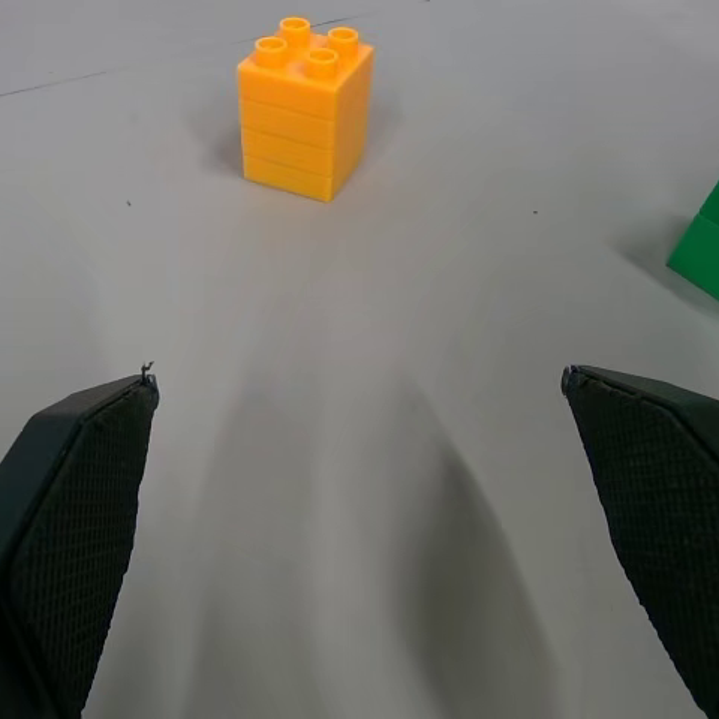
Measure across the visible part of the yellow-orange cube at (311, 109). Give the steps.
Physical span ≈ 4.1 cm
Opposite edges: (239, 101), (366, 115)
Span in pixels = sqrt((366 - 239)^2 + (115 - 101)^2) = 128 px
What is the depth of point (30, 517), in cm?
6.0
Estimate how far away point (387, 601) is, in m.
0.113
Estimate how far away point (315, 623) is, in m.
0.110
